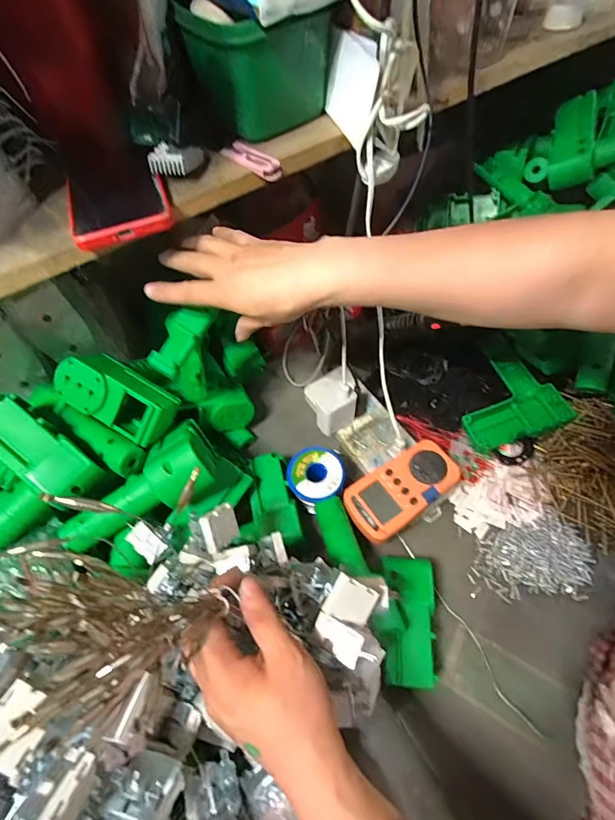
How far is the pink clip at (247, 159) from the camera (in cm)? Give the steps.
Opposite edges: (230, 146), (282, 176)
True size ≈ 5.3 cm
Size in pixels = √((282 - 230)² + (176 - 146)²) = 60 px
Focal length ≈ 400 px
Distance from the camera = focal length × true size / size in pixels = 400 × 5.3 / 60 = 35.3 cm
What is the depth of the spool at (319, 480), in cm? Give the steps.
Opposite edges: (290, 491), (340, 455)
True size ≈ 7.3 cm
Size in pixels = √((340 - 290)² + (491 - 455)²) = 62 px
Distance from the camera = focal length × true size / size in pixels = 400 × 7.3 / 62 = 47.1 cm
